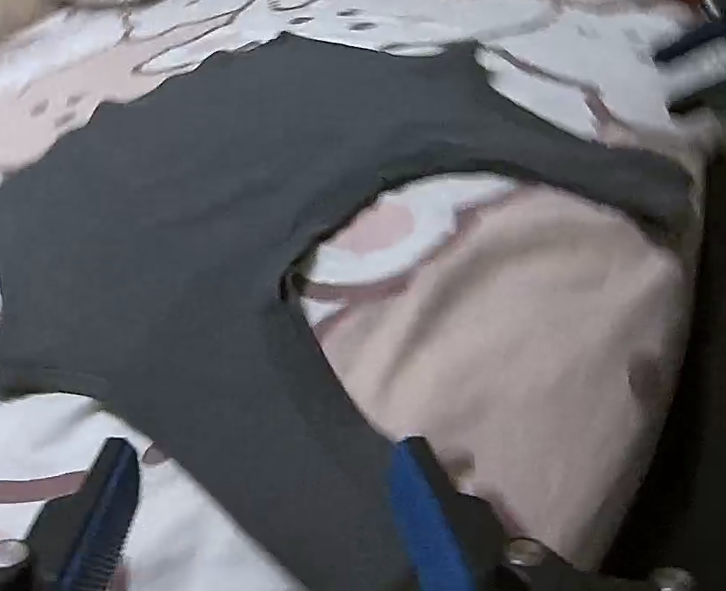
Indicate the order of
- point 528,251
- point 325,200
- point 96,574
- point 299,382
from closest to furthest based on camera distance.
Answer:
point 96,574, point 299,382, point 528,251, point 325,200

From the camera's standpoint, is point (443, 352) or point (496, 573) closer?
point (496, 573)

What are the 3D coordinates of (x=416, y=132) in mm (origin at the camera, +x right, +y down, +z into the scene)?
(33, -93, 299)

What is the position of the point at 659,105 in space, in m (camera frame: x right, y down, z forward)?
(0.210, -0.128, 0.312)

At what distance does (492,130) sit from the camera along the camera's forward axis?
0.30m

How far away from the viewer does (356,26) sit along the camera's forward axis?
0.48 meters

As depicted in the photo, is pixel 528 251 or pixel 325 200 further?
pixel 325 200

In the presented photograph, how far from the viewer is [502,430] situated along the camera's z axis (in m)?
0.17

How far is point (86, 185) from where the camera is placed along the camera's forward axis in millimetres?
316

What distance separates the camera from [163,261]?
9.84 inches

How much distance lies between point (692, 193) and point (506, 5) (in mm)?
333

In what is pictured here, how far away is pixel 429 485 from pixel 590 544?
99 mm

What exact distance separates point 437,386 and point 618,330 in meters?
0.08

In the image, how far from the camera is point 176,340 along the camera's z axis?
21.0 centimetres

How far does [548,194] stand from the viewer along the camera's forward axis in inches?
10.06

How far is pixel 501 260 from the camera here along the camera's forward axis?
0.731ft

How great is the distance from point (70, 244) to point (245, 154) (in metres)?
0.12

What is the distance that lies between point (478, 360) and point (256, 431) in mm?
83

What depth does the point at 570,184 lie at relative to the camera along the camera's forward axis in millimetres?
257

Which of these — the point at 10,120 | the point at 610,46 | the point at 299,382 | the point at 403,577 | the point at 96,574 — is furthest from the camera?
the point at 10,120

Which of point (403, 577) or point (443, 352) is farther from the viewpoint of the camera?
point (443, 352)

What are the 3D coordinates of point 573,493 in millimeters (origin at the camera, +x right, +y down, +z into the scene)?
(73, 64, 161)

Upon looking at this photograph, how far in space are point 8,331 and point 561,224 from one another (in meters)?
0.28
